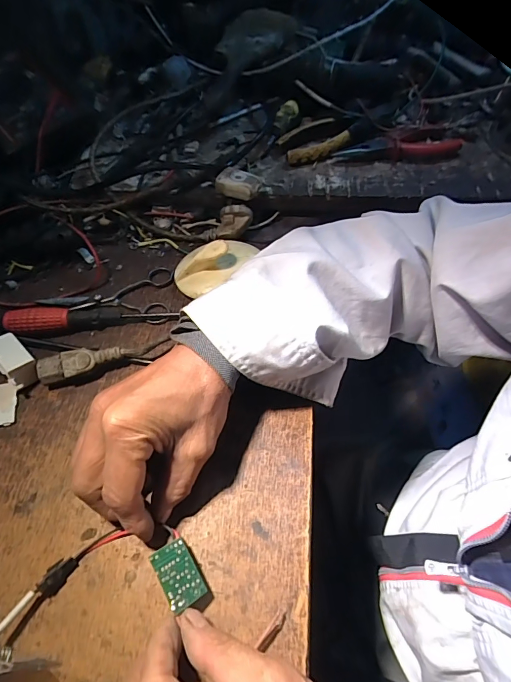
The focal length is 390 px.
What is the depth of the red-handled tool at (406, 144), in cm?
45.5
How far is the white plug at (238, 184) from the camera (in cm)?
41.6
